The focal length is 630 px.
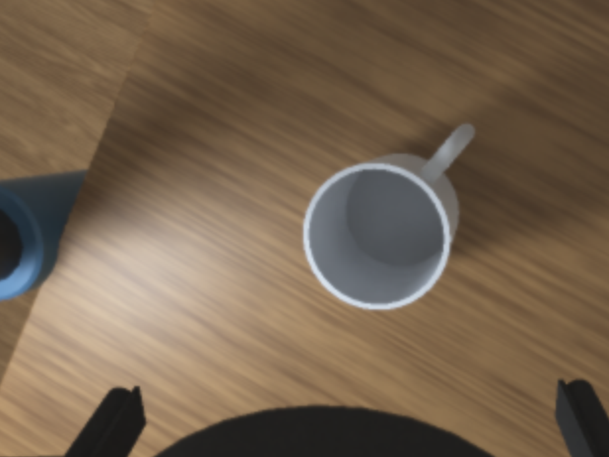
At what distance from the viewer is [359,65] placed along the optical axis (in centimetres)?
41.6

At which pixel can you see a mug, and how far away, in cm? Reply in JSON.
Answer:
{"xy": [385, 227], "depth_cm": 42.6}

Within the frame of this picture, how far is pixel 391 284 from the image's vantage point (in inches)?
14.96

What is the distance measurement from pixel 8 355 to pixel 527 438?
1.506m

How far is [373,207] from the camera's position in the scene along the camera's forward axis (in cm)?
42.6

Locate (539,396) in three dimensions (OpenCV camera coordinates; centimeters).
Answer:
(16.2, 11.7, 41.9)

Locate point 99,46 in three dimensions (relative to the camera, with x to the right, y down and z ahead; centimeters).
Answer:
(-44.0, -39.6, 143.0)

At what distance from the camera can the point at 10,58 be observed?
149.6cm

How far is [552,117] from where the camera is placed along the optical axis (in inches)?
15.20

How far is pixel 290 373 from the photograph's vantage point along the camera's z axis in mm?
469

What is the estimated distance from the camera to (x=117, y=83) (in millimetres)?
1433

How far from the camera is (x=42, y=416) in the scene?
0.538 meters
